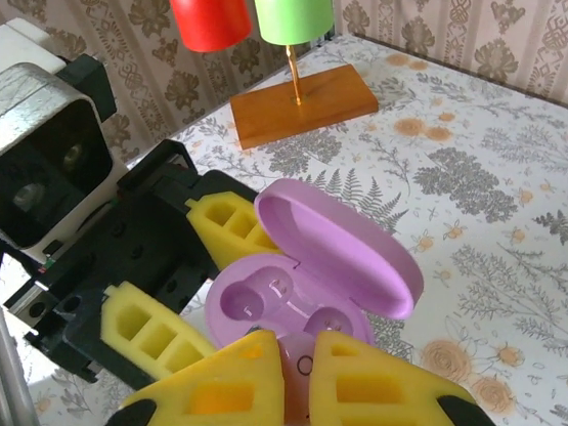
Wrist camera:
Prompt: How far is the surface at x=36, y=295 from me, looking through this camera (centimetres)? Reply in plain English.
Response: 14.2 cm or so.

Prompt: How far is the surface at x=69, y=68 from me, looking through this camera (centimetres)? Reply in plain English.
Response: 12.4 cm or so.

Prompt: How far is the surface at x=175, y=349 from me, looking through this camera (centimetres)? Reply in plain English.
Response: 13.2 cm or so.

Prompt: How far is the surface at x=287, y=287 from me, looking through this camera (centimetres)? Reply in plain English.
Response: 13.7 cm or so.

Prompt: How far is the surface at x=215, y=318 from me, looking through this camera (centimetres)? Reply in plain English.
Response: 13.0 cm or so.

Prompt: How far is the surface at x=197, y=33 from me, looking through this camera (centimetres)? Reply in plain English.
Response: 43.1 cm or so.

